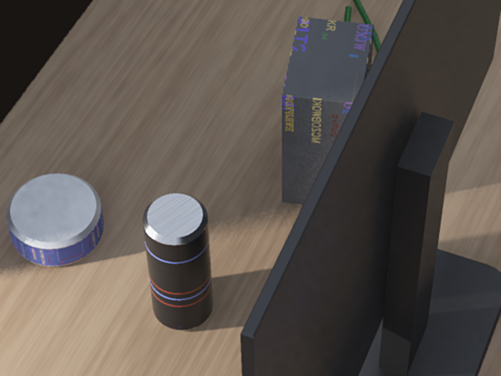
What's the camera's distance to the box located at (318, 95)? ~1.32 m
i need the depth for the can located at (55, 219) ~1.39 m
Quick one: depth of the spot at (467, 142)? ~1.48 m
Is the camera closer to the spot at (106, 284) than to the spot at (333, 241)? Nope
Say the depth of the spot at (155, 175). ~1.46 m
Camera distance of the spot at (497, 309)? ~1.35 m
